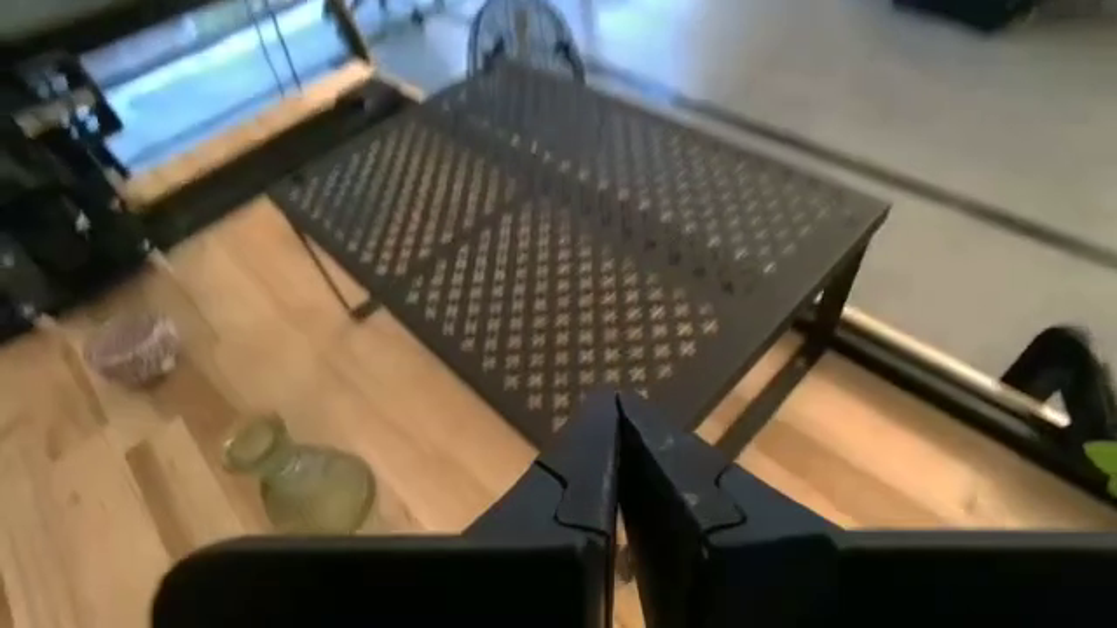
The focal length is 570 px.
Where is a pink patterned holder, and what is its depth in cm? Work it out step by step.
Location: (133, 346)
Edge pixels: (131, 314), (131, 386)
Size in the image = 386 - 314 = 72 px
True size ≈ 5.9 cm
Distance from the camera = focal length · true size / size in the image = 570 · 5.9 / 72 = 46.7 cm
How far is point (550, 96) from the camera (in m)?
0.398
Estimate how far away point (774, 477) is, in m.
0.347
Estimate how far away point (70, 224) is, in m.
0.514
